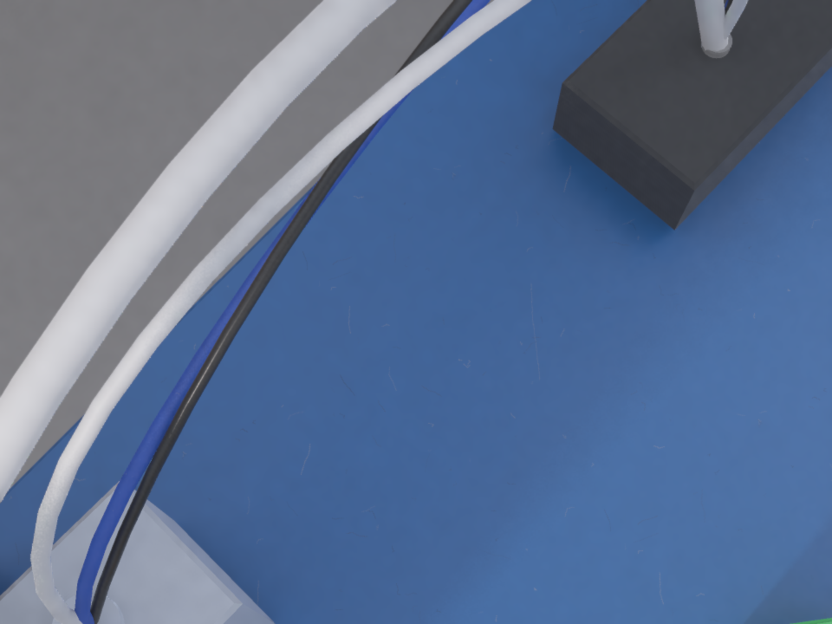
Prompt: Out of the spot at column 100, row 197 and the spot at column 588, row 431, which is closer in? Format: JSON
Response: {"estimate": "spot at column 588, row 431"}

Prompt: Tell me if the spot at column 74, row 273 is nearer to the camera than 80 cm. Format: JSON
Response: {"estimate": false}

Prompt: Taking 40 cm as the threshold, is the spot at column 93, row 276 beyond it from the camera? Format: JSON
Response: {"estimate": false}

